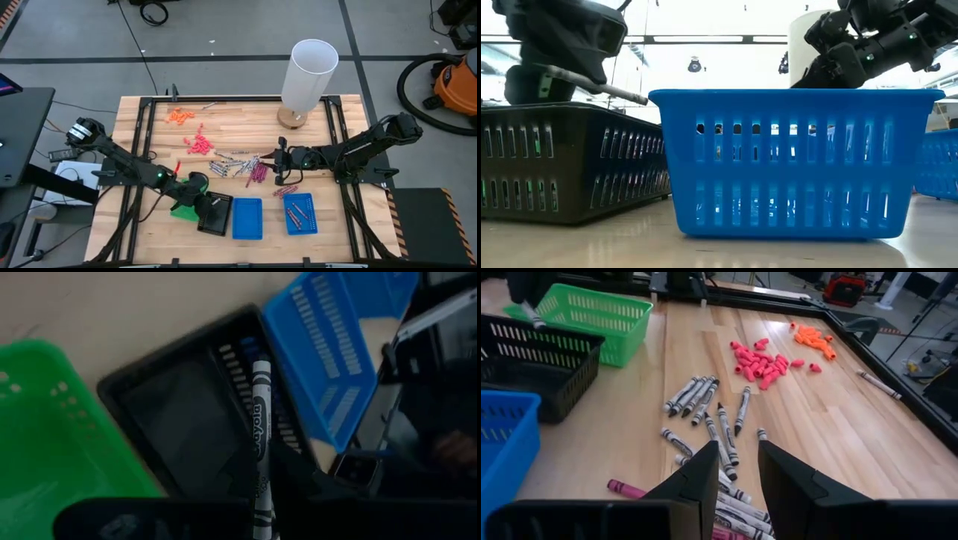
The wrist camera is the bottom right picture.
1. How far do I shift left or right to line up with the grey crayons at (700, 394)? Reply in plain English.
Centering the tool tip on the grey crayons at (700, 394) calls for a sideways translation of 3.3 cm to the left.
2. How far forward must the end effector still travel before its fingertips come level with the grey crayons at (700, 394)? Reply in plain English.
Only counting the approach direction, the grey crayons at (700, 394) are forward of the fingertip plane by 20.0 cm.
